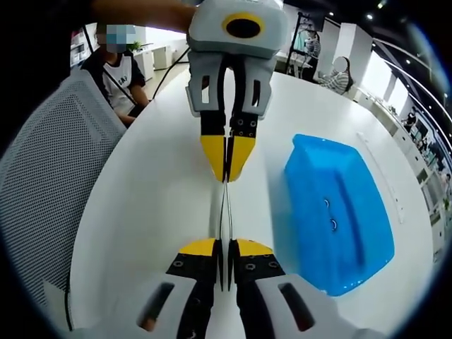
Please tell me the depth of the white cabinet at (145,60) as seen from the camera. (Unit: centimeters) 209.3 centimeters
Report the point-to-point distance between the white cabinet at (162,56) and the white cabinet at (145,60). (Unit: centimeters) 82.8 centimeters
